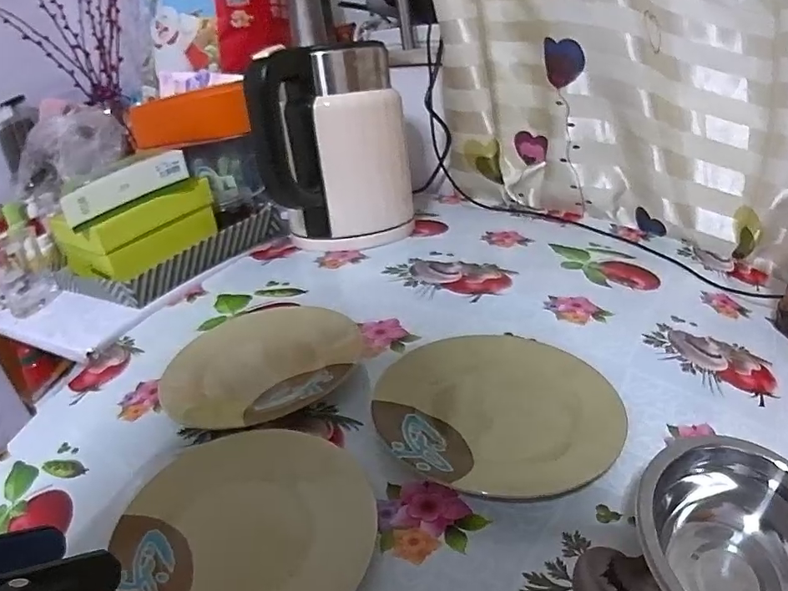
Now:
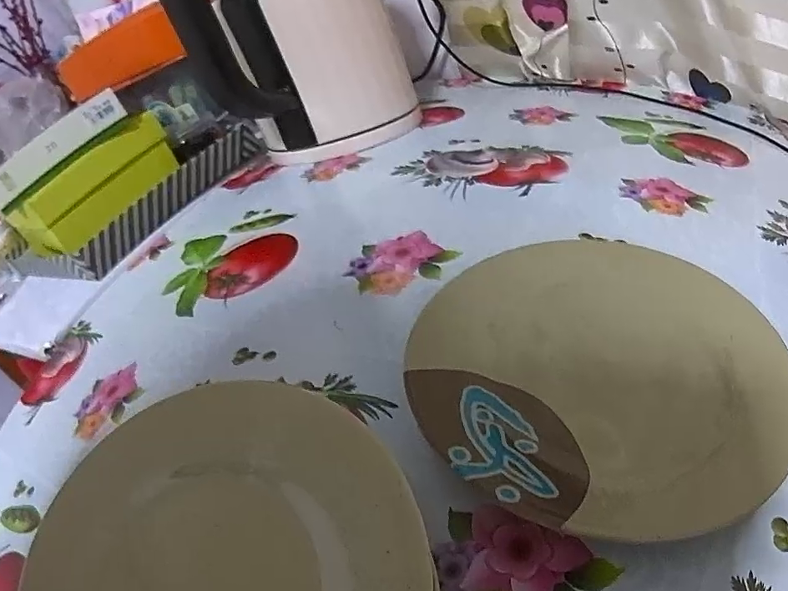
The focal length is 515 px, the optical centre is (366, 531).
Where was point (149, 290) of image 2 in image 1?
[186, 326]
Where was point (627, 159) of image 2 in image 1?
[559, 279]
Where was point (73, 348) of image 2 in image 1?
[117, 356]
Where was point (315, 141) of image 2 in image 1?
[329, 234]
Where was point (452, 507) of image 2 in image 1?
[390, 481]
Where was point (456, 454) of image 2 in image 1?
[395, 445]
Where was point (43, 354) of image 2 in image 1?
[85, 356]
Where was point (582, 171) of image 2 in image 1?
[521, 287]
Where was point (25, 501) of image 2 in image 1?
[69, 457]
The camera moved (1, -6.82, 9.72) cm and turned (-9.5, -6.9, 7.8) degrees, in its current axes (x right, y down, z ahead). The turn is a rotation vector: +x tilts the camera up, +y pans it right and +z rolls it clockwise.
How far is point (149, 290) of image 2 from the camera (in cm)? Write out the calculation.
In image 1: (186, 326)
Lens distortion: too large to triangulate
Depth ≈ 31.6 cm
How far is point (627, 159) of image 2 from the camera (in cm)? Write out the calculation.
In image 1: (559, 279)
Lens distortion: too large to triangulate
Depth ≈ 24.4 cm
